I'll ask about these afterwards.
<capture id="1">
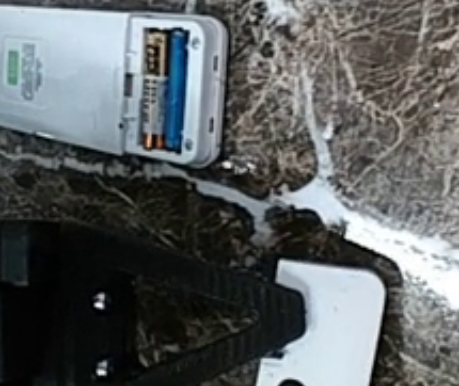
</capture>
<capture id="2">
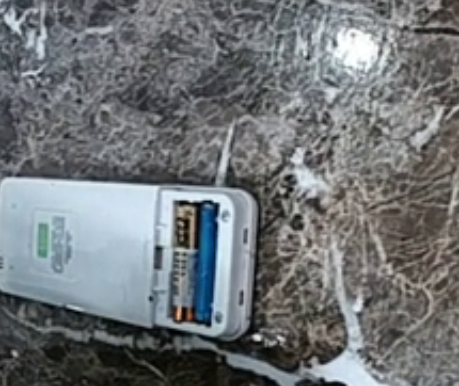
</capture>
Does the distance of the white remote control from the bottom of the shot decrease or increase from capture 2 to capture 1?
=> increase
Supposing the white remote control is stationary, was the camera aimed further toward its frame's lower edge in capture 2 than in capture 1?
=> no
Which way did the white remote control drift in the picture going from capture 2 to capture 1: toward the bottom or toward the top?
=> toward the top
